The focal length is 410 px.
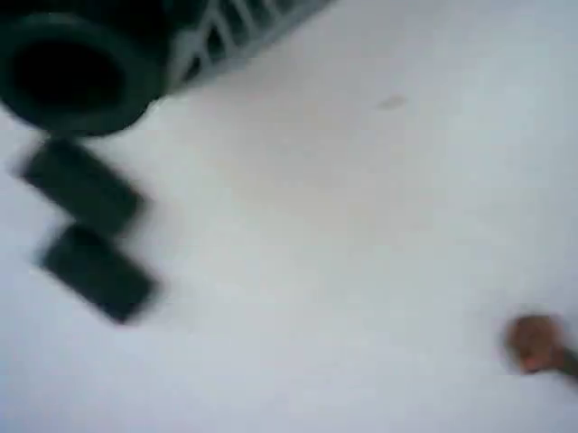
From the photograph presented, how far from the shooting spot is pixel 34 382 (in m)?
0.234

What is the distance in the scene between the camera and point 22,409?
0.225m

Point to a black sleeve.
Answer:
[82, 77]

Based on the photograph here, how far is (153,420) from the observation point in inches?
8.78

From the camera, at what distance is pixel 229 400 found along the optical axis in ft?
0.757

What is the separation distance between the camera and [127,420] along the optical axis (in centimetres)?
22.2

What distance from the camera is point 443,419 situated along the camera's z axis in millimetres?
227
